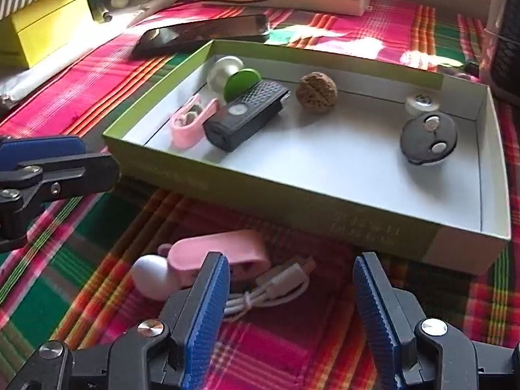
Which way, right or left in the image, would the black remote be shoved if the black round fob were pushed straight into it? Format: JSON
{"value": "left"}
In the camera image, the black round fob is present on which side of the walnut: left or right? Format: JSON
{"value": "right"}
